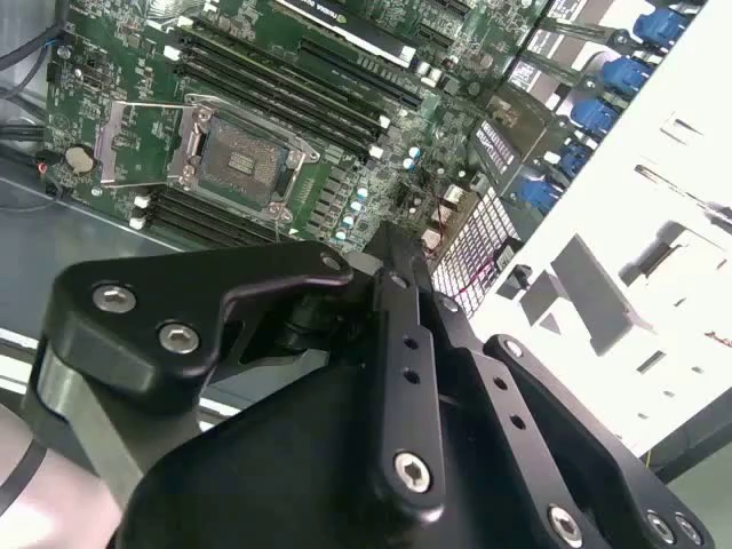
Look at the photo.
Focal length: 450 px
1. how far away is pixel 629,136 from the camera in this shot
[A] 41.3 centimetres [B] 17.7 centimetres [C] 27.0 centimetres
[B]
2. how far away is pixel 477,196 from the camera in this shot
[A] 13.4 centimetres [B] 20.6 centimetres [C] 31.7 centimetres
[C]
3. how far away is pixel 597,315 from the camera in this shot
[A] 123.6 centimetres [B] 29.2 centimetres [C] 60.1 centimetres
[B]
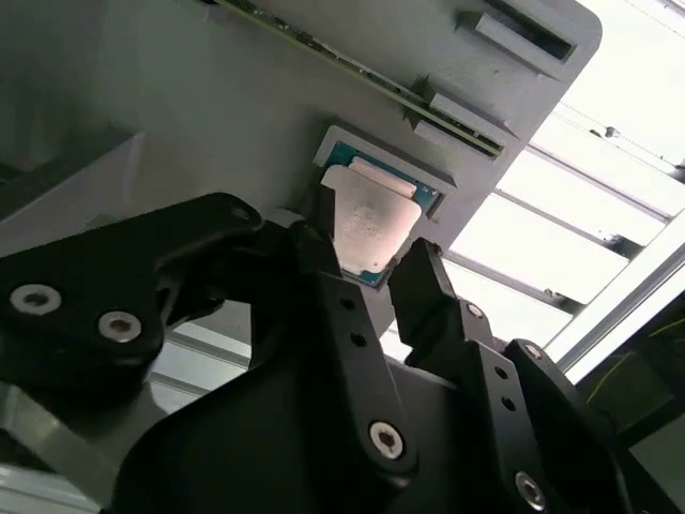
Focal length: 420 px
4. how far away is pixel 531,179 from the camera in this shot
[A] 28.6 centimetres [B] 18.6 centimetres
[B]
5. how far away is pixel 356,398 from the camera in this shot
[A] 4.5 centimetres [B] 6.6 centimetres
[B]
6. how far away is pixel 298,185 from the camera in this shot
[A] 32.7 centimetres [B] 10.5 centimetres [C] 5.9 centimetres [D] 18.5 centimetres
[D]
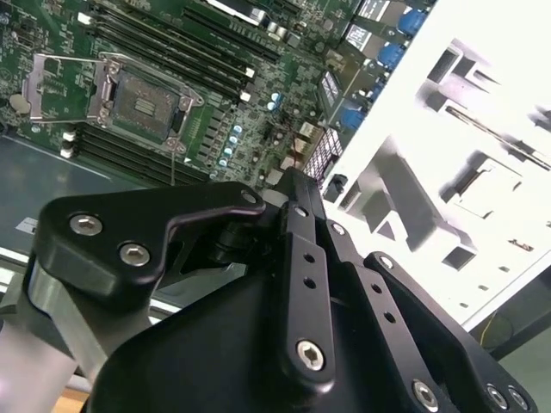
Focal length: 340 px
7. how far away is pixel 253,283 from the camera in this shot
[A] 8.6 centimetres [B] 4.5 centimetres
[A]
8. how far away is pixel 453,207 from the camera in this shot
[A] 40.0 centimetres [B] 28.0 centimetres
[A]
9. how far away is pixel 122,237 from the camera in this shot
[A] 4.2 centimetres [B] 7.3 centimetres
[B]
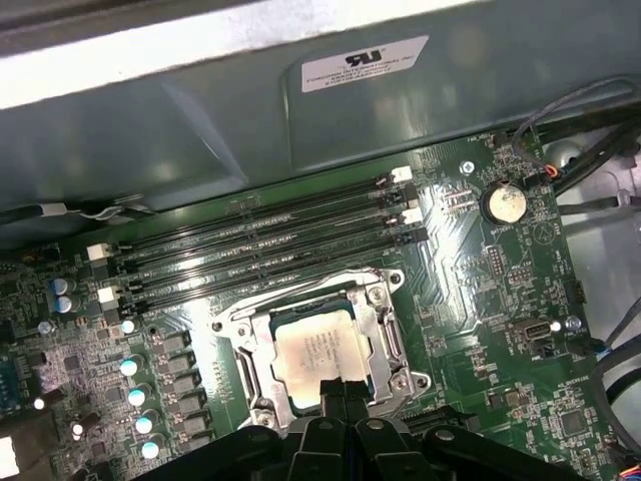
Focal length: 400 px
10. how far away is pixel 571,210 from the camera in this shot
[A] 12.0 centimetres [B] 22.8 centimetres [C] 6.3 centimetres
[B]
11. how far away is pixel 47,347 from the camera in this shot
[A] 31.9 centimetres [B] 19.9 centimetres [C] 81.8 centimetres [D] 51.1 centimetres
[B]
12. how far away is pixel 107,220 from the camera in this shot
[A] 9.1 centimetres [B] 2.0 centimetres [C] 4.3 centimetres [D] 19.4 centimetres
[D]
